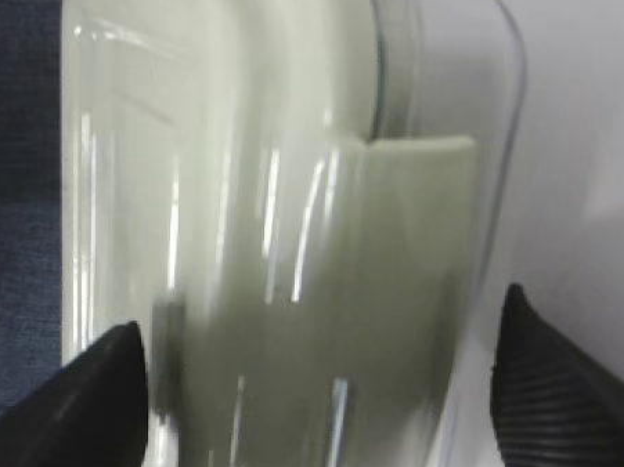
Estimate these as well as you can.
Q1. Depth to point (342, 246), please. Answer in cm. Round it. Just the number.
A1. 9

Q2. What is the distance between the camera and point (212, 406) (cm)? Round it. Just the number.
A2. 11

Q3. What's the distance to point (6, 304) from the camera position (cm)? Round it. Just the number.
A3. 22

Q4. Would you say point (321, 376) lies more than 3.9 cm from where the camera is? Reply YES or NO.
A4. YES

